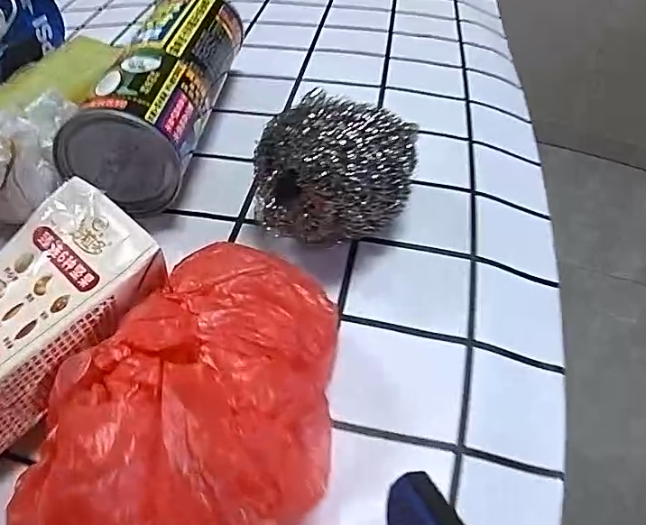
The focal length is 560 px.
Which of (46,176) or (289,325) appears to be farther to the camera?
(46,176)

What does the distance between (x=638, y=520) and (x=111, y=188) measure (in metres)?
1.201

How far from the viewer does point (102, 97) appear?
191 mm

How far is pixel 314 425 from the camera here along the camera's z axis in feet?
0.427

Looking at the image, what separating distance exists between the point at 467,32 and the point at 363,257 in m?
0.230

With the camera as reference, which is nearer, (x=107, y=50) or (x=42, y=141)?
(x=42, y=141)

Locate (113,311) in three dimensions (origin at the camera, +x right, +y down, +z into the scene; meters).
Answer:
(-0.061, 0.014, 0.152)

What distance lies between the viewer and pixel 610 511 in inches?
37.94

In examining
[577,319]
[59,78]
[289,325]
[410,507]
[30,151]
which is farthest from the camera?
[577,319]

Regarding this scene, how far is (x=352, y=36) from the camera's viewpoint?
0.336 m

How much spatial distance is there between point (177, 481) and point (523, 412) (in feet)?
0.377

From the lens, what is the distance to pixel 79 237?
165 mm

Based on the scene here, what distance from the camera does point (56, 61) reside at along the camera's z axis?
279mm

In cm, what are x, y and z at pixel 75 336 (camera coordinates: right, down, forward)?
(-7.0, 2.0, 14.5)

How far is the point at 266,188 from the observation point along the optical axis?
18.8cm

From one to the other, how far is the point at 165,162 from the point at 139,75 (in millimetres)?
40

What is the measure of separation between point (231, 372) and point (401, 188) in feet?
0.330

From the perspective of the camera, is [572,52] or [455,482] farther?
[572,52]

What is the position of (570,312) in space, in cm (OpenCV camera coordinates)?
(63.3, 10.6, 129.9)

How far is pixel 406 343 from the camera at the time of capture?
0.596 feet

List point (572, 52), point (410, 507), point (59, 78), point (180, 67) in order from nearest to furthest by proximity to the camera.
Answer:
point (410, 507), point (180, 67), point (59, 78), point (572, 52)

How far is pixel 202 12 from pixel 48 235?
14.9 centimetres

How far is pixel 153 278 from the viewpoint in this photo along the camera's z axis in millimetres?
160
